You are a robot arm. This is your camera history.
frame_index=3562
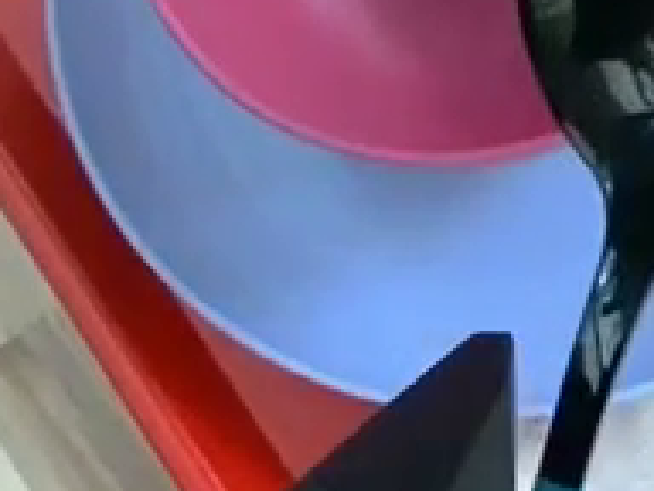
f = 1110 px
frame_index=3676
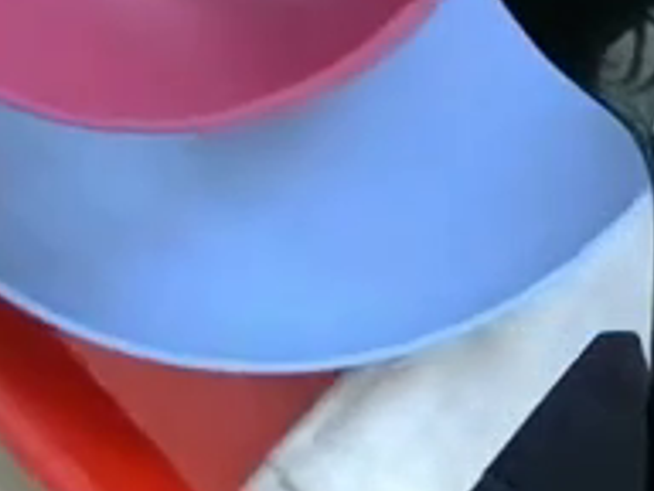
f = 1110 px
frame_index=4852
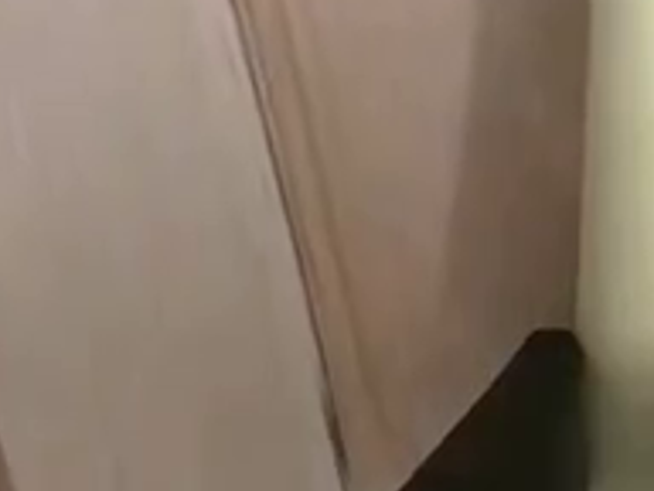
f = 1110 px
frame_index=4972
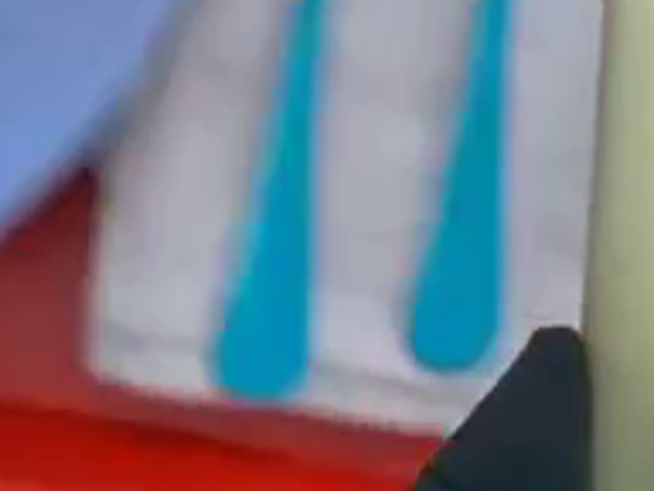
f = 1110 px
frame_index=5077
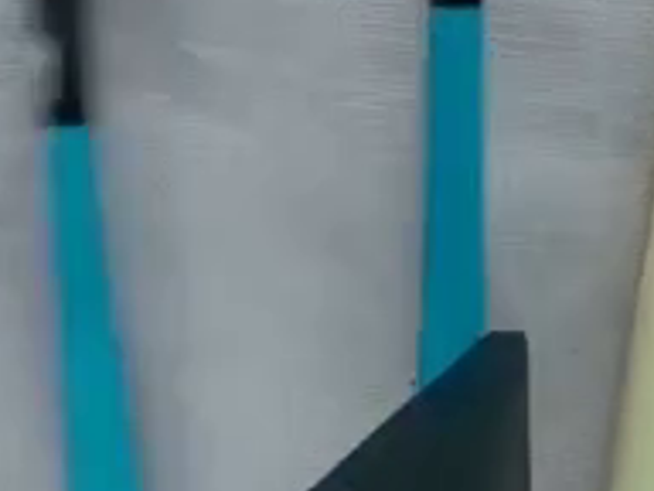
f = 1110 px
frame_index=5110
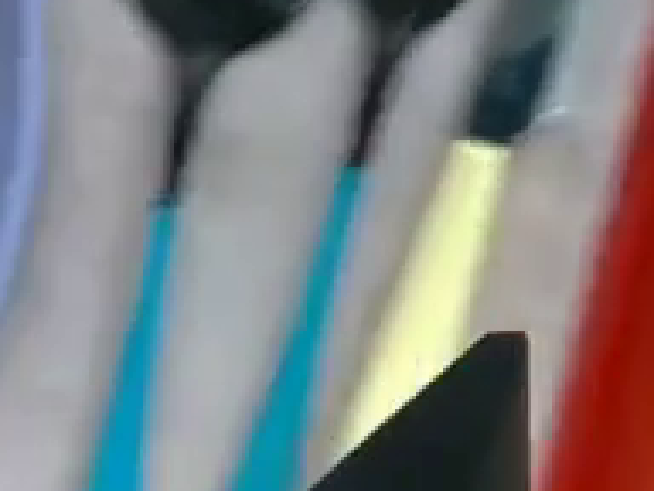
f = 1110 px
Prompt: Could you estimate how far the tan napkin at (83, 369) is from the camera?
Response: Approximately 229 mm.

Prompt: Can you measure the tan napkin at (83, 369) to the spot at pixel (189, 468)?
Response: Around 29 mm.

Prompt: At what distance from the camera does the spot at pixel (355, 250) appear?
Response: 223 mm, roughly.

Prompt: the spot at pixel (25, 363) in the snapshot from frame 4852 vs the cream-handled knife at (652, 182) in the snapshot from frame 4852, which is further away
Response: The spot at pixel (25, 363) in the snapshot from frame 4852 lies farther out.

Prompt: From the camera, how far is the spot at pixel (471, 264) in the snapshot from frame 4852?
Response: Around 103 mm.

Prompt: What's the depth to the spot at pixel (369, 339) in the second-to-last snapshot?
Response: Close to 119 mm.

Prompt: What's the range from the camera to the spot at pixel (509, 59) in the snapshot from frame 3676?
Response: Looks like 305 mm.

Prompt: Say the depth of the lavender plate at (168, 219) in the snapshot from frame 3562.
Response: I'd say 314 mm.

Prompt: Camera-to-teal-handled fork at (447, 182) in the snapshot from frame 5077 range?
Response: It's roughly 110 mm from the lens.

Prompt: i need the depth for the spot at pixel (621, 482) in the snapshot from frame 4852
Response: The camera is 94 mm from the spot at pixel (621, 482) in the snapshot from frame 4852.

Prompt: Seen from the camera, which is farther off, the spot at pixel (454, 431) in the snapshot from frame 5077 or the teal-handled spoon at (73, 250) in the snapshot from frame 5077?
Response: The teal-handled spoon at (73, 250) in the snapshot from frame 5077 is further.

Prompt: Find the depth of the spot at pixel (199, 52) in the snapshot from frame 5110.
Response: Its depth is about 216 mm.

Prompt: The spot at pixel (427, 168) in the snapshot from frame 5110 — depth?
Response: Maybe 218 mm.

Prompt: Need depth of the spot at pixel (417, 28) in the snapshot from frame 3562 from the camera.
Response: About 316 mm.

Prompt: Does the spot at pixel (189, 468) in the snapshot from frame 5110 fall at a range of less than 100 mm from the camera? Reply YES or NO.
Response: NO

